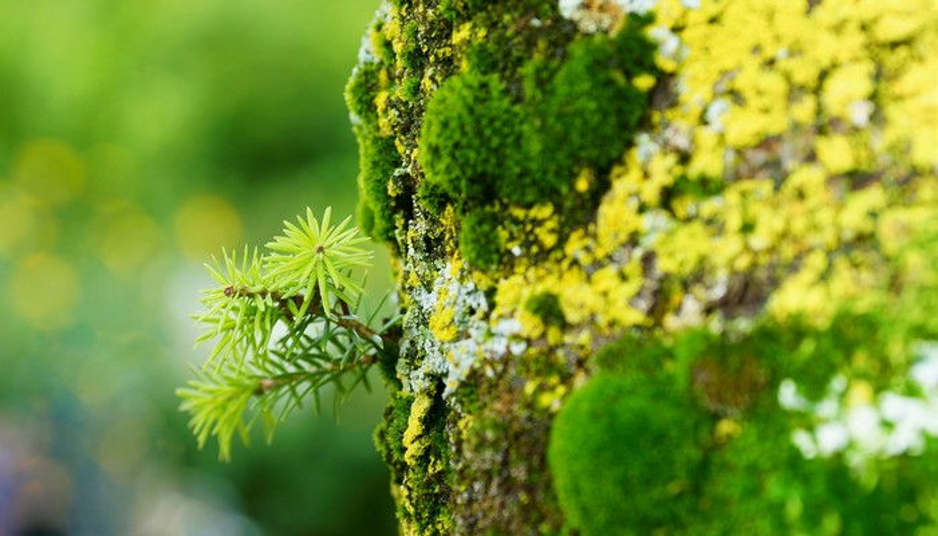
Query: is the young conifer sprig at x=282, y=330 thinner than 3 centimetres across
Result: no
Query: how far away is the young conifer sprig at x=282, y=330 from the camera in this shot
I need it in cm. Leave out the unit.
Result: 25.6
